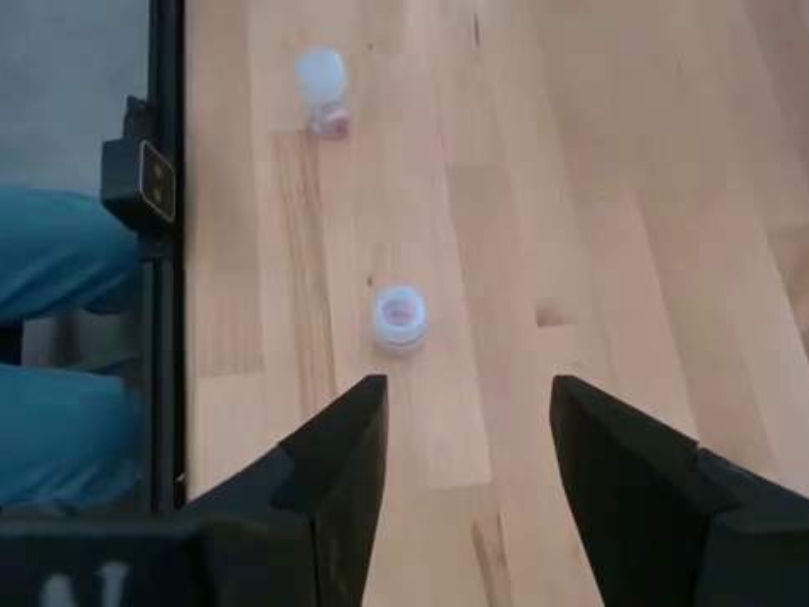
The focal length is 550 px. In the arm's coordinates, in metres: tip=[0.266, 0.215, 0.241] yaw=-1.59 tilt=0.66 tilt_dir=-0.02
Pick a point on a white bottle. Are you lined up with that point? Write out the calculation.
White bottle: at (322, 75)
Going straight down, the gripper lands at: (443, 447)
Error right in the picture: about -0.079 m
Error up in the picture: about 0.237 m
Picture right, in the arm's axes = (cos(yaw), sin(yaw)) = (cos(-1.59), sin(-1.59)) = (-0.019, -1.000)
Picture up, in the arm's axes = (-sin(yaw), cos(yaw)) = (1.000, -0.019)
Move = error right * picture right + error up * picture up = -0.079 * (-0.019, -1.000) + 0.237 * (1.000, -0.019) = (0.239, 0.074) m
Target = tip + move = (0.266, 0.215) + (0.239, 0.074) = (0.505, 0.289) m
Length of the move = sqrt(0.239^2 + 0.074^2) = 0.250 m
Lined up (within 0.02 m)? 0.250 >= 0.02, so no
